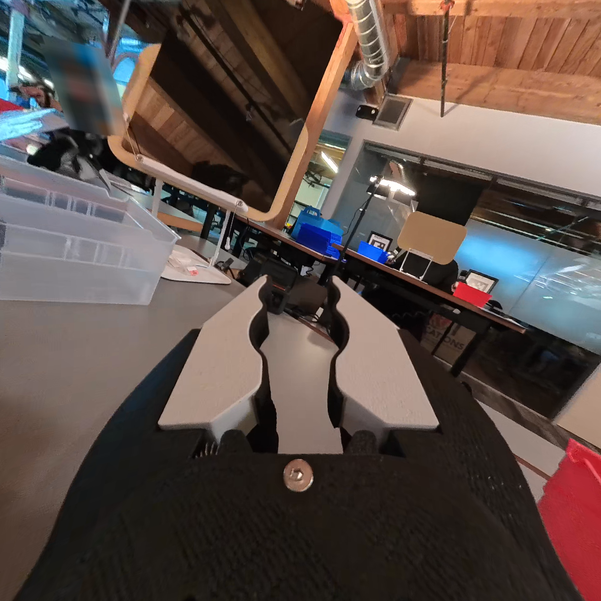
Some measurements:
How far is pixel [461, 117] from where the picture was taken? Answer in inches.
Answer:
126.4 in from the camera.
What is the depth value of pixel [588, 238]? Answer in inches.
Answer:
The depth is 110.5 in.
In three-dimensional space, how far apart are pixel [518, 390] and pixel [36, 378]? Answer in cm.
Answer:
Best guess: 430.6 cm.
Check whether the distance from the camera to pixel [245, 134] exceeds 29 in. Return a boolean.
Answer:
False
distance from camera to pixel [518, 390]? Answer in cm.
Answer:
Maybe 315.8 cm.
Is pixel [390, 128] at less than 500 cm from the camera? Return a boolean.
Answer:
True
